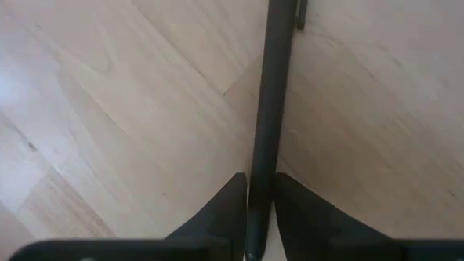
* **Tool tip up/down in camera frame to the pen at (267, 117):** up
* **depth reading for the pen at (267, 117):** 8.2 centimeters
